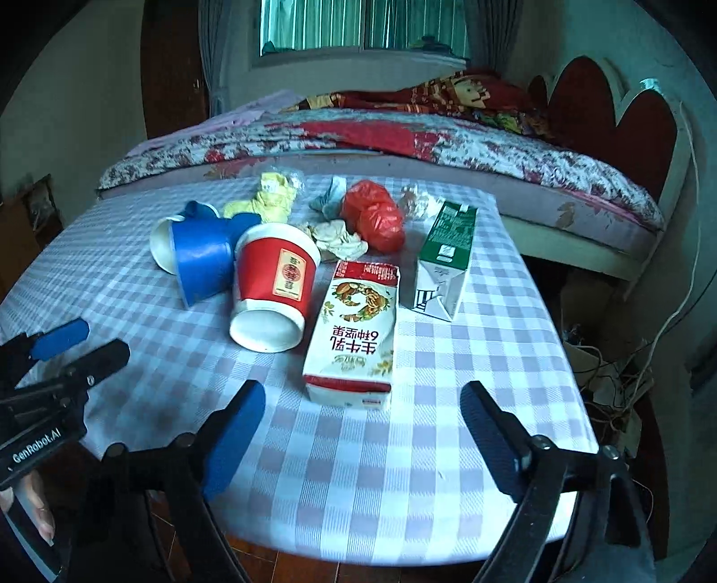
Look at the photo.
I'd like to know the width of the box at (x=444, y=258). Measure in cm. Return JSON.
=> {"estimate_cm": 3.7}
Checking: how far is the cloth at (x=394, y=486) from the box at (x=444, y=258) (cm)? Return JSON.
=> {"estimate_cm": 15.2}
